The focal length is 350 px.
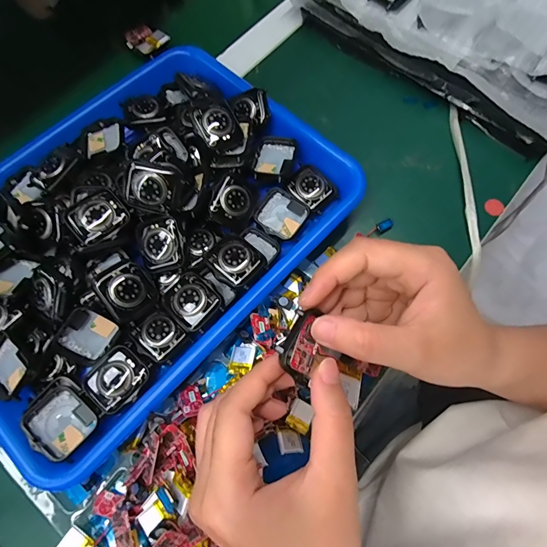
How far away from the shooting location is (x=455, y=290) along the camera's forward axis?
185 millimetres

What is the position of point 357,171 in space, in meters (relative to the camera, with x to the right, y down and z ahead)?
(0.070, -0.085, 0.295)

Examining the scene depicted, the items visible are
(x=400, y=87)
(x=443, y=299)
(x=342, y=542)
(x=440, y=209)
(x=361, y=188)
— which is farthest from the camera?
(x=400, y=87)

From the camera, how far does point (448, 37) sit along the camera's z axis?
318 mm

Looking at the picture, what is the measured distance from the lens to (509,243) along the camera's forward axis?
638 mm

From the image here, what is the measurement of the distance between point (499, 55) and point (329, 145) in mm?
167

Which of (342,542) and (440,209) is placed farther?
(440,209)

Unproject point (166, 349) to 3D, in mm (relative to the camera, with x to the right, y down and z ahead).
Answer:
(-78, 55, 257)

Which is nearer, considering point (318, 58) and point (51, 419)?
point (51, 419)

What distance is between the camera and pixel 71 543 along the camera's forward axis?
0.766ft

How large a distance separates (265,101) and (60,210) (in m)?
0.193

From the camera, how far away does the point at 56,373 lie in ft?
0.840

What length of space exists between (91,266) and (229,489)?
0.656 feet

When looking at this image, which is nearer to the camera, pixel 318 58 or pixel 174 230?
pixel 174 230

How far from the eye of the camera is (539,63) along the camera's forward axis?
290 mm

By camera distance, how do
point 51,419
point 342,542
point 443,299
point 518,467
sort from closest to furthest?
point 342,542 < point 443,299 < point 518,467 < point 51,419

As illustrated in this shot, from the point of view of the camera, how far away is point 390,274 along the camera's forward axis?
182 mm

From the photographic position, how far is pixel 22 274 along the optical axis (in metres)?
0.278

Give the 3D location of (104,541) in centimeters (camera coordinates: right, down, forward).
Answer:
(-11.5, 18.3, 24.2)

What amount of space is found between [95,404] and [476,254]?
326 millimetres

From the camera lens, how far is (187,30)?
1007 millimetres

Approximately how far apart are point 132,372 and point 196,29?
1.069 metres

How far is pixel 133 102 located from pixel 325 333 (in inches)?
11.26
